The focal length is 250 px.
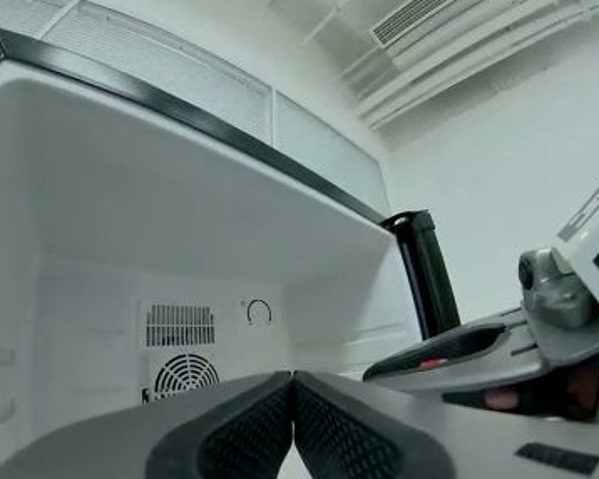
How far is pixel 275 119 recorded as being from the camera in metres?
1.24

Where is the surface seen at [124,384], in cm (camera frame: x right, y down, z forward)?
(-17.1, 14.3, 19.6)

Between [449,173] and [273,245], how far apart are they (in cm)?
203.1

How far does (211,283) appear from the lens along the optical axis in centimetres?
31.7

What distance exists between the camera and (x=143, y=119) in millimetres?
105

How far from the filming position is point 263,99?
4.042 ft

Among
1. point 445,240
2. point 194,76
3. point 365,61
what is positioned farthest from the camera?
point 365,61

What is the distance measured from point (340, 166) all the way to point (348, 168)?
0.307 ft

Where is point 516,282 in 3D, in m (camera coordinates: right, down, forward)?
(1.370, 0.263, 1.316)

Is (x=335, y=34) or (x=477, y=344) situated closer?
(x=477, y=344)

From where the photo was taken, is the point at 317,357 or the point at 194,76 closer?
the point at 317,357

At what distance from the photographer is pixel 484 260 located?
58.82 inches

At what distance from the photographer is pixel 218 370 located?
280mm

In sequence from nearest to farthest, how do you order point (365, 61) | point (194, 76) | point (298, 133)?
point (194, 76)
point (298, 133)
point (365, 61)

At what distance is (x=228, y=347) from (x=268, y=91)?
137.9 centimetres

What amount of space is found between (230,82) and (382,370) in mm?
1333

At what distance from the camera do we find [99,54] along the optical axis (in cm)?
66.2

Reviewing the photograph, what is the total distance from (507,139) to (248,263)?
83.08 inches

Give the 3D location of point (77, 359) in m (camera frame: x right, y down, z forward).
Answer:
(-0.203, 0.110, 0.171)

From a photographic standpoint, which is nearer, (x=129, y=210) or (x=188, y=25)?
(x=129, y=210)

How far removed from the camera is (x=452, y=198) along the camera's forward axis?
1745 mm

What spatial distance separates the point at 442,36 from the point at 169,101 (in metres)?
2.12

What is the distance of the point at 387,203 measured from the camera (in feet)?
6.14
